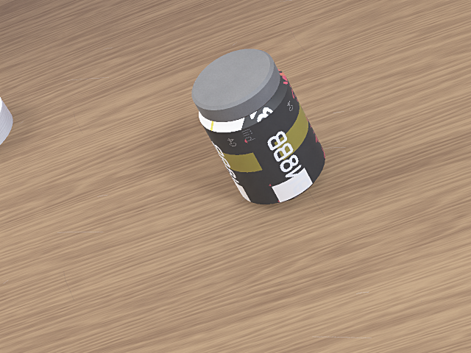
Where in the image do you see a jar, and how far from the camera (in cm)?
[257, 126], 115.6 cm

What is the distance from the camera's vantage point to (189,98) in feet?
4.404

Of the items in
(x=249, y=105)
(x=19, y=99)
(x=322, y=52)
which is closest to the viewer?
(x=249, y=105)

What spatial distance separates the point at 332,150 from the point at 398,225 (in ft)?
0.347

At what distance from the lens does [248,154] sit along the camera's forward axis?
1.171 m

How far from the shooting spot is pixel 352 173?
47.18 inches

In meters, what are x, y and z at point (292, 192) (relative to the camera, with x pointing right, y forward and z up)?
(0.039, 1.194, -0.011)

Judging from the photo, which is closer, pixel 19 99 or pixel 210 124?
pixel 210 124

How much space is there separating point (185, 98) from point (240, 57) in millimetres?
171

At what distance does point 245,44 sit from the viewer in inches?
53.74

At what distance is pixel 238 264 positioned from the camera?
117.8 cm

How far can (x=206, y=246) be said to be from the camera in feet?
3.955

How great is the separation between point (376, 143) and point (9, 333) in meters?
0.290

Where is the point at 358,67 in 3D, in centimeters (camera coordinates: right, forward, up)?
(9.1, 128.4, 8.1)

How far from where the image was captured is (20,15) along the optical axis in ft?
5.052

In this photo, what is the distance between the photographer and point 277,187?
1189mm

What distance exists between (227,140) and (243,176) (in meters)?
0.035
